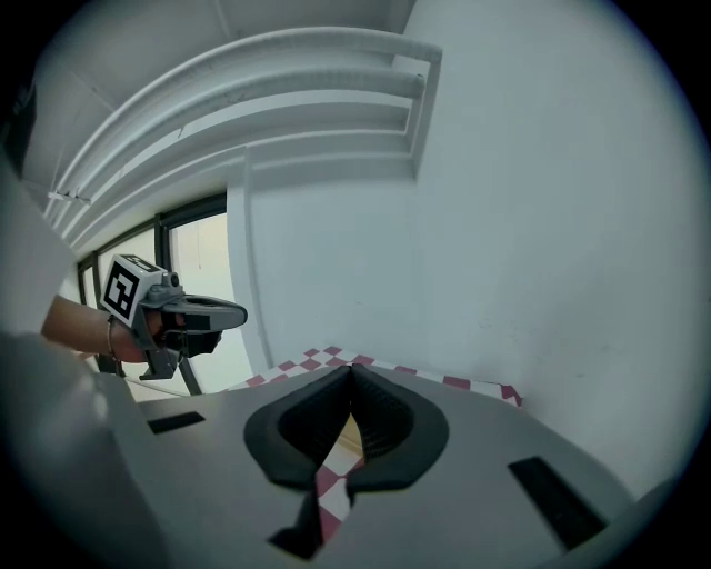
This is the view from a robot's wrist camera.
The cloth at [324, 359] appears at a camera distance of 27.3 inches.
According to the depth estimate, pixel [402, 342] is 36.7 inches from the camera.
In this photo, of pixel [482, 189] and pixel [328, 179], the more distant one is pixel [328, 179].
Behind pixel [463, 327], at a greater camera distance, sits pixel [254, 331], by 5.9 inches.
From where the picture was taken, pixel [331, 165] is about 32.0 inches away.
